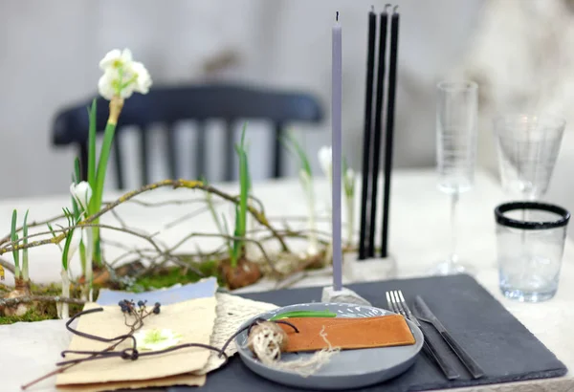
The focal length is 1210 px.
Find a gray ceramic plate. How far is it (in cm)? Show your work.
Position in the image: (342, 360)
Opposite edges: (241, 355), (417, 353)
Span in the image = √((417 - 241)² + (355 - 353)²) = 176 px
Real span ≈ 16.9 cm
Depth = focal length · real span / span in the image = 1210 · 16.9 / 176 = 116.2 cm
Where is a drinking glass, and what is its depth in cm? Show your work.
Position in the image: (456, 153)
Opposite edges: (451, 273), (458, 82)
Span in the image = √((458 - 451)² + (273 - 82)²) = 191 px
Real span ≈ 23.2 cm
Depth = focal length · real span / span in the image = 1210 · 23.2 / 191 = 147.0 cm
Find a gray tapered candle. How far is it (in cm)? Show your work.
Position in the image: (337, 151)
Opposite edges: (337, 13), (337, 289)
Span in the image = 289 - 13 = 276 px
Real span ≈ 28.3 cm
Depth = focal length · real span / span in the image = 1210 · 28.3 / 276 = 124.1 cm
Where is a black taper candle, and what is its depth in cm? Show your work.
Position in the image: (366, 133)
Opposite edges: (361, 259), (372, 10)
Span in the image = √((372 - 361)² + (259 - 10)²) = 249 px
Real span ≈ 28.8 cm
Depth = focal length · real span / span in the image = 1210 · 28.8 / 249 = 140.0 cm
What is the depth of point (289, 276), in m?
1.471
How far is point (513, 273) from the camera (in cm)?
139.8
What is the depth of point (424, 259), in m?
1.556
